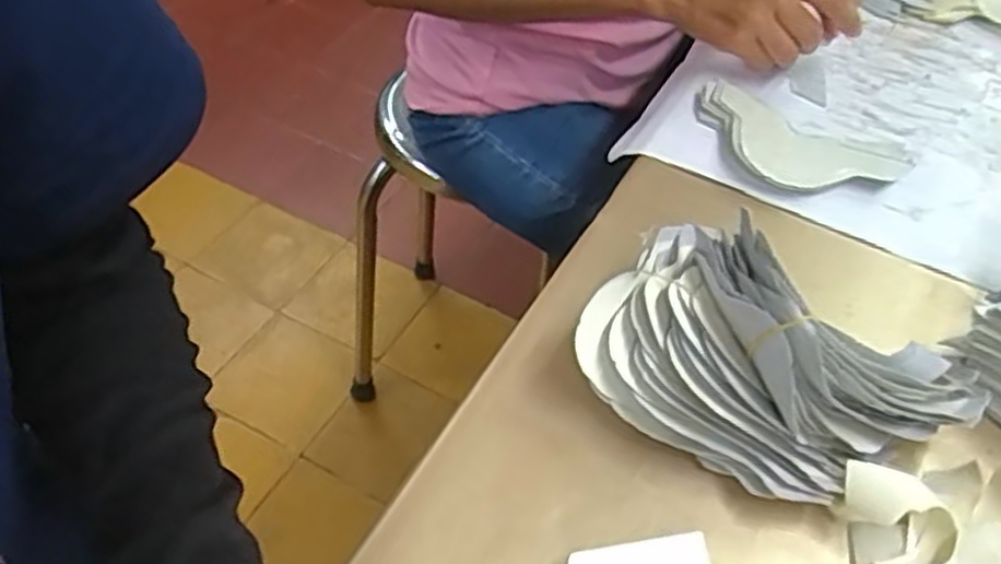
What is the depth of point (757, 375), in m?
0.410
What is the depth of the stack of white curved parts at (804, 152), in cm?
61.7
